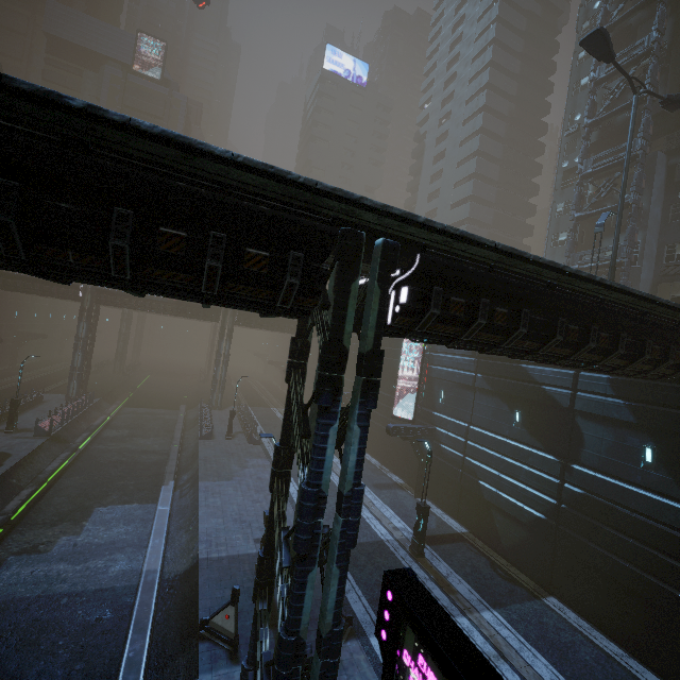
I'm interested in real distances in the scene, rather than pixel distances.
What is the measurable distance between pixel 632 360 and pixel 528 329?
487cm

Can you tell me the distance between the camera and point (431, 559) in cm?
1655

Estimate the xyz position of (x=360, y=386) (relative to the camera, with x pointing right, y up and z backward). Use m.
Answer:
(0.44, -0.98, -7.19)

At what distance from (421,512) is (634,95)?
24.1 m

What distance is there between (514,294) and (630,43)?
118 feet

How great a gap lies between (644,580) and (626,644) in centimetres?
269

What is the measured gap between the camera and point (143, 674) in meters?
9.62

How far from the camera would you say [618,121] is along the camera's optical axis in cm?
2753

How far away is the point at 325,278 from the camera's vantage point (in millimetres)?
6406

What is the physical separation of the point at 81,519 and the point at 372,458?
2082 cm

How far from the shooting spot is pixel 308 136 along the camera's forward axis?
69.5 m

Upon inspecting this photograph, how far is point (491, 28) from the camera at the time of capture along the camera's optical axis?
149 ft

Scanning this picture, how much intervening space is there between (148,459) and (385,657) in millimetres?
25888

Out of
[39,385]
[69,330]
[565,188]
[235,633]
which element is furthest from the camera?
[69,330]

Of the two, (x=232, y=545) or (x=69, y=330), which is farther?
(x=69, y=330)

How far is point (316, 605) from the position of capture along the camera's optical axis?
496 inches

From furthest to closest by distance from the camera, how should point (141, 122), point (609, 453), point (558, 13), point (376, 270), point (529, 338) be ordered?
point (558, 13) → point (609, 453) → point (529, 338) → point (376, 270) → point (141, 122)

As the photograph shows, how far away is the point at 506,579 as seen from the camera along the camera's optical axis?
1581 centimetres

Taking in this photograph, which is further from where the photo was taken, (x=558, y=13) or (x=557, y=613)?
(x=558, y=13)

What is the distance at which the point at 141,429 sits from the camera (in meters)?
32.3

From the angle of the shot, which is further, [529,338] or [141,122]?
[529,338]

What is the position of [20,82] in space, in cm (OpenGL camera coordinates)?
(-363, 293, -386)

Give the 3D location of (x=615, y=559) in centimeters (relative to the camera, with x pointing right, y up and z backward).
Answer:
(1064, -847, -1312)
